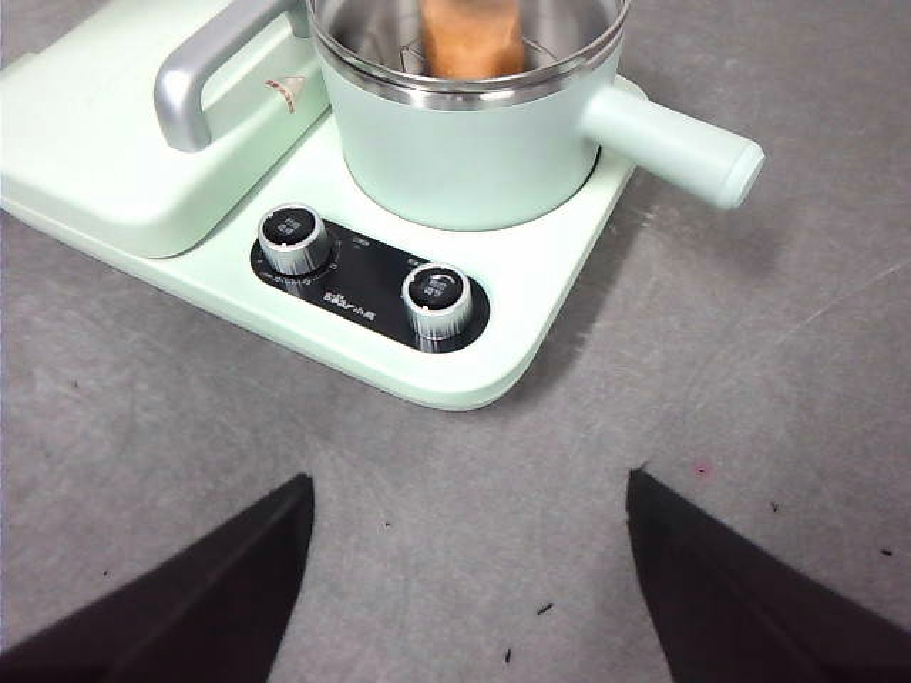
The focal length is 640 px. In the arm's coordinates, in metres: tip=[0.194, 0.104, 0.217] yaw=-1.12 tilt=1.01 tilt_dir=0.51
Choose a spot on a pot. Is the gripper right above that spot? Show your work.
Pot: pixel (457, 155)
Spot straight below the gripper: (503, 675)
Error right in the image ≈ -0.013 m
Error up in the image ≈ 0.201 m
Image right, in the arm's axes = (cos(yaw), sin(yaw)) = (cos(-1.12), sin(-1.12)) = (0.436, -0.900)
Image up, in the arm's axes = (-sin(yaw), cos(yaw)) = (0.900, 0.436)
Move = error right * image right + error up * image up = -0.013 * (0.436, -0.900) + 0.201 * (0.900, 0.436) = (0.175, 0.099) m
Target = tip + move = (0.194, 0.104) + (0.175, 0.099) = (0.369, 0.203) m
Distance to move = sqrt(0.175^2 + 0.099^2) = 0.201 m
Lined up (within 0.02 m)? 0.201 >= 0.02, so no
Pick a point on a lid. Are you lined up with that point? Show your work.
Lid: pixel (90, 164)
Spot straight below the gripper: (503, 675)
Error right in the image ≈ -0.207 m
Error up in the image ≈ 0.222 m
Image right, in the arm's axes = (cos(yaw), sin(yaw)) = (cos(-1.12), sin(-1.12)) = (0.436, -0.900)
Image up, in the arm's axes = (-sin(yaw), cos(yaw)) = (0.900, 0.436)
Move = error right * image right + error up * image up = -0.207 * (0.436, -0.900) + 0.222 * (0.900, 0.436) = (0.110, 0.283) m
Target = tip + move = (0.194, 0.104) + (0.110, 0.283) = (0.304, 0.387) m
Distance to move = sqrt(0.110^2 + 0.283^2) = 0.304 m
Lined up (within 0.02 m)? 0.304 >= 0.02, so no
